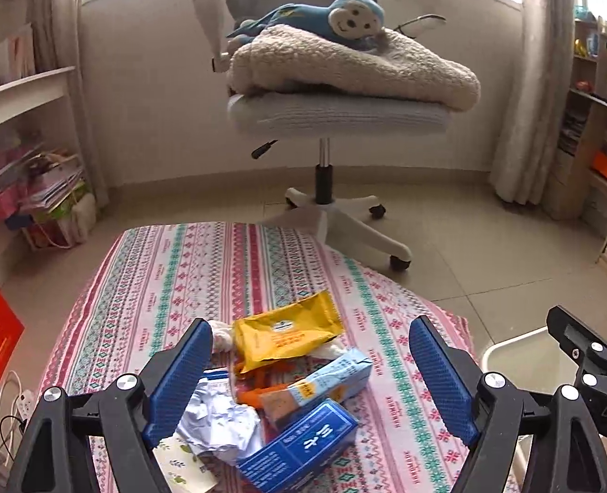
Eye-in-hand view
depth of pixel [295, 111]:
45cm
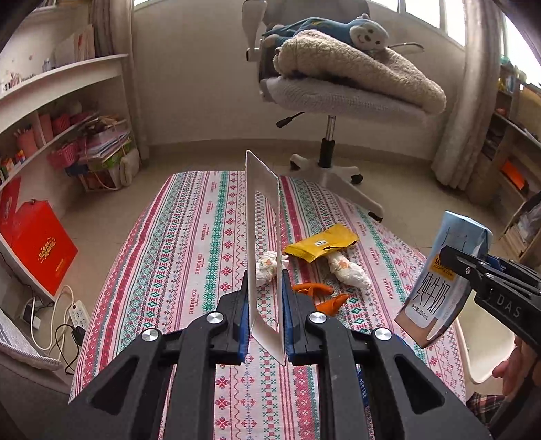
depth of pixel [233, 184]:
50cm
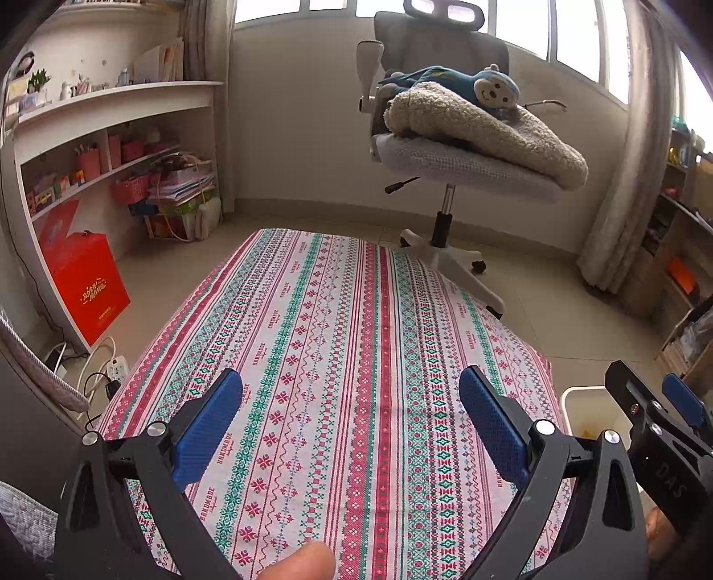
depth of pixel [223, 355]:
35cm
